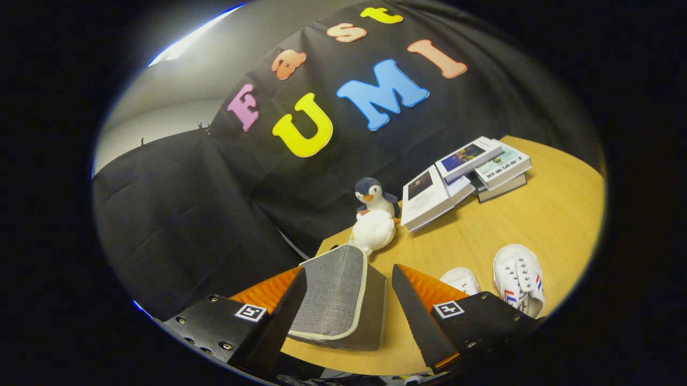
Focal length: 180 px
### I'd like the distance from the camera to the plush penguin at pixel 379,203. Reply in plain English.
About 0.667 meters from the camera.

### Say the depth of the surface at 320,82. Reply in plain English.
It's 0.693 meters away.

### What's the camera depth reading for the surface at 418,213? Reply in plain English.
About 0.478 meters from the camera.

### Give me the depth of the surface at 476,176. Reply in plain English.
I'd estimate 0.456 meters.

### I want to know how far the surface at 311,85 is from the plush penguin at pixel 379,203. Reply in plain English.
Around 0.760 meters, point to point.

### Who's farther from the camera here, the surface at 379,191 or the surface at 391,140? Reply in plain English.
The surface at 391,140, I'd say.

